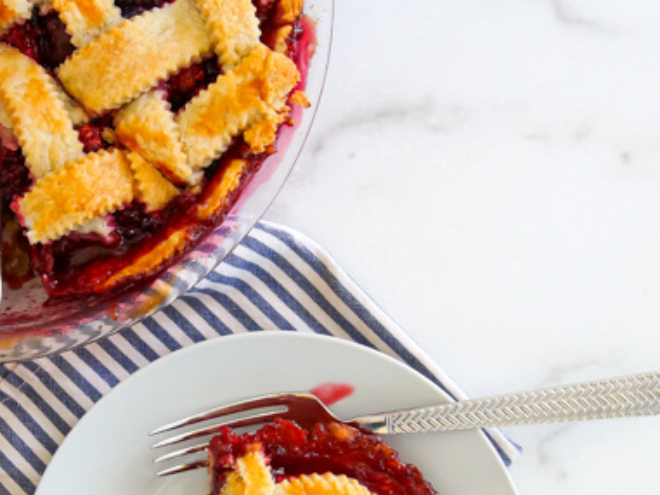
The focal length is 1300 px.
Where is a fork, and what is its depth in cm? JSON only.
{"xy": [423, 419], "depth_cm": 49.8}
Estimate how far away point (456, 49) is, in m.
0.545
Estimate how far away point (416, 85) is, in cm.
54.4
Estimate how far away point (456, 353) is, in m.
0.542
